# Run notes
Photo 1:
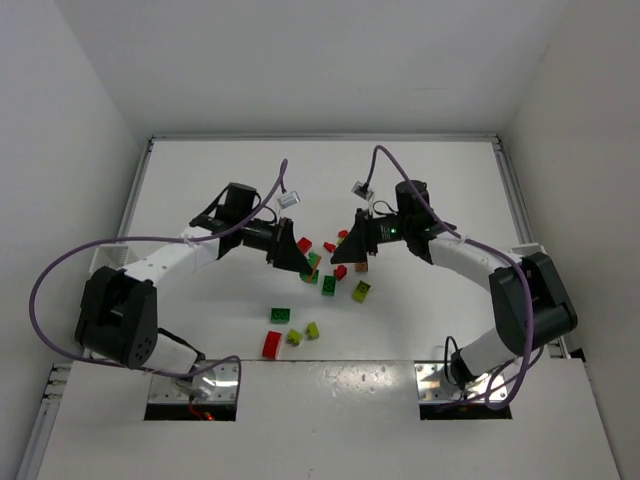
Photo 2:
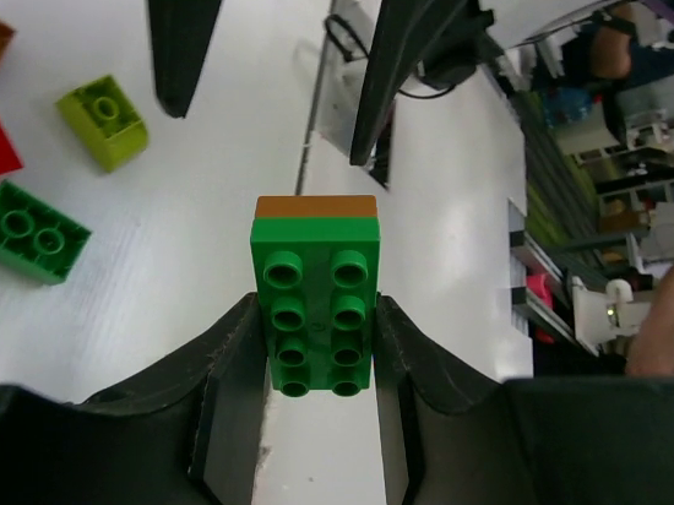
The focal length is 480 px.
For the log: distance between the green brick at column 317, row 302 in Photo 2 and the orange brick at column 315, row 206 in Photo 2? 25 mm.
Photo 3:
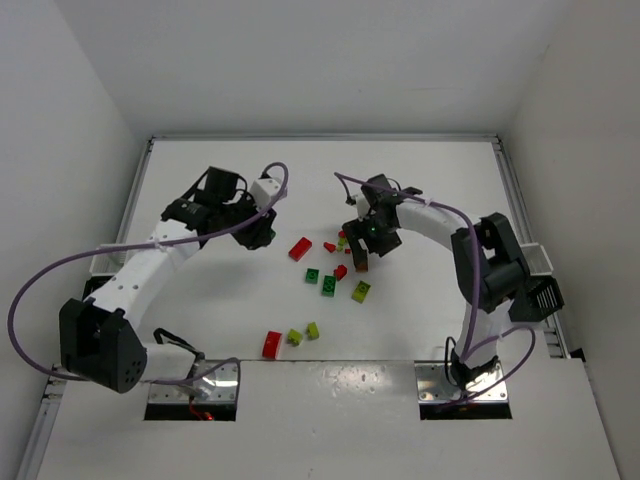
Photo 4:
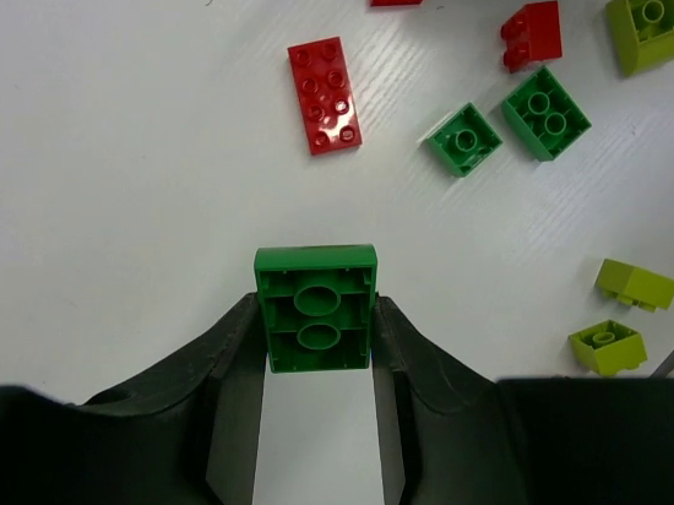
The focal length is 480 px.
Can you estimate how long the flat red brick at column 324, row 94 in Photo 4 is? 64 mm.
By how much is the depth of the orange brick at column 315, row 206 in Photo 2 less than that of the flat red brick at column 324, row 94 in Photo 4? 156 mm.
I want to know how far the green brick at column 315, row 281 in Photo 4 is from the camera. 131 mm.
